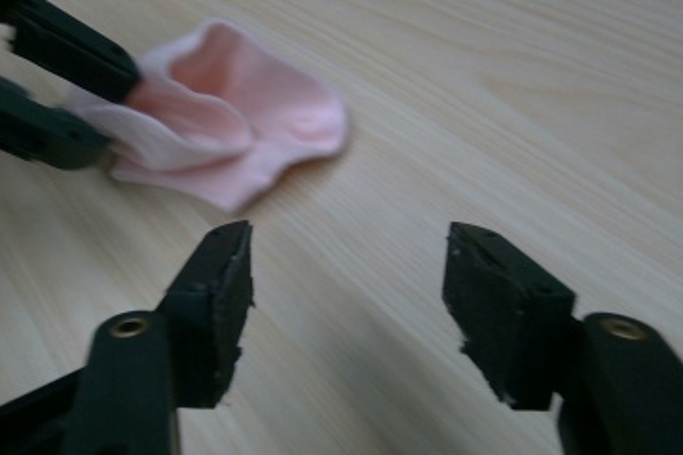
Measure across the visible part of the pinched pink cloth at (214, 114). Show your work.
True span ≈ 9.4 cm
Edge pixels: (112, 174), (295, 68)
Apparent span = √((295 − 112)² + (174 − 68)²) = 211 px
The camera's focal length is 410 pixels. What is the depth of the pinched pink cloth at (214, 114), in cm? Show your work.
Distance from the camera = focal length × true span ÷ apparent span = 410 × 9.4 ÷ 211 = 18.3 cm
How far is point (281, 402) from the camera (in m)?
0.130
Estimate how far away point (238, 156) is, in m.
0.176
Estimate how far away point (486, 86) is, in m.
0.178
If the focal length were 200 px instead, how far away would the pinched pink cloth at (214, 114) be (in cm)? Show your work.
Distance from the camera = focal length × true span ÷ apparent span = 200 × 9.4 ÷ 211 = 8.9 cm
